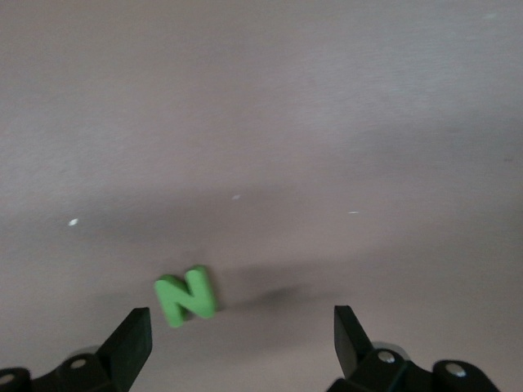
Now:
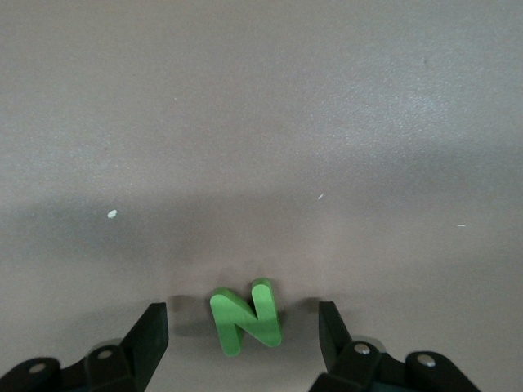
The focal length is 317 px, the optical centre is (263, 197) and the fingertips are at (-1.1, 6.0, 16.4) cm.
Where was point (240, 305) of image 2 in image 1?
[179, 287]
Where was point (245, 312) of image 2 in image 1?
[183, 292]
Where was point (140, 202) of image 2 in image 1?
[96, 211]
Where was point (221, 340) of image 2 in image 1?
[167, 316]
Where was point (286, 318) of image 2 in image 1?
[219, 295]
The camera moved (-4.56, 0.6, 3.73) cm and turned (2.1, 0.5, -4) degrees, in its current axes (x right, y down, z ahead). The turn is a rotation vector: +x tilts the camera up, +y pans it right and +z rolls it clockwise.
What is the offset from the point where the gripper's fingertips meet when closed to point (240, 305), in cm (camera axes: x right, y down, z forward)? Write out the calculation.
Match in image 1: (179, 287)
Lens distortion: small
With the camera's turn undone = (179, 287) rotated by (-2.1, -0.5, 4) degrees = (169, 294)
Shift in x = 169 - 240 = -71 px
Pixels from centre = 169 - 263 = -94 px
Depth = (focal length · move right - pixels from centre · move ahead) / shift = (317 · (-4.56) - (-94) · 3.73) / (-71) = (-1445.52 - (-350.62)) / (-71) = -1094.9 / (-71) = 15.4 cm
Right of the camera = (x - centre x) · depth / focal length = (240 - 263) · 15.4 / 317 = -1.1 cm
Down from the camera = (y - centre y) · depth / focal length = (305 - 197) · 15.4 / 317 = 5.2 cm
From the fingertips = (right, down, depth) - fingertips = (-1.1, 5.2, 15.4) - (-1.1, 6.0, 16.4) = (0.0, -0.8, -1.0) cm
Would the fingertips close on that exact spot? yes
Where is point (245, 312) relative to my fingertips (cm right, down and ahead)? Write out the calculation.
Match in image 1: (183, 292)
Lens distortion: small
With the camera's turn undone = (183, 292) rotated by (-2.1, -0.5, 4) degrees = (172, 299)
Shift in x = 172 - 245 = -73 px
Pixels from centre = 172 - 263 = -91 px
Depth = (focal length · move right - pixels from centre · move ahead) / shift = (317 · (-4.56) - (-91) · 3.73) / (-73) = (-1445.52 - (-339.43)) / (-73) = -1106.09 / (-73) = 15.2 cm
Right of the camera = (x - centre x) · depth / focal length = (245 - 263) · 15.2 / 317 = -0.9 cm
Down from the camera = (y - centre y) · depth / focal length = (312 - 197) · 15.2 / 317 = 5.5 cm
From the fingertips = (right, down, depth) - fingertips = (-0.9, 5.5, 15.2) - (-1.1, 6.0, 16.4) = (0.2, -0.5, -1.2) cm
Would the fingertips close on that exact spot? yes
